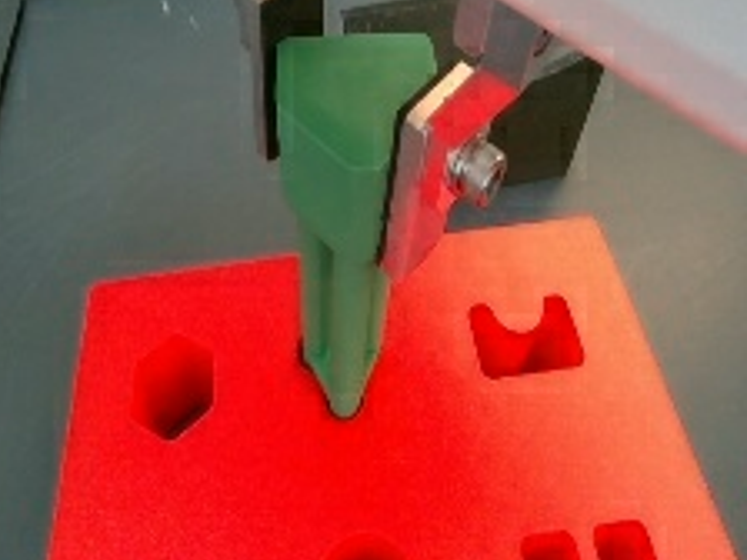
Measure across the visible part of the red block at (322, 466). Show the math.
Physical size ≈ 22.8 cm
Edge pixels: (65, 466), (695, 466)
Size in pixels = 695 - 65 = 630 px
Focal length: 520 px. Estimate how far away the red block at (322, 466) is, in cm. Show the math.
Depth = focal length · physical size / size in pixels = 520 · 22.8 / 630 = 18.8 cm
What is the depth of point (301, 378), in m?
0.207
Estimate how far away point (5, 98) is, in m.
0.381
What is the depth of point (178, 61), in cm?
38.6
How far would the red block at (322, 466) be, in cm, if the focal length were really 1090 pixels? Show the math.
Depth = focal length · physical size / size in pixels = 1090 · 22.8 / 630 = 39.4 cm
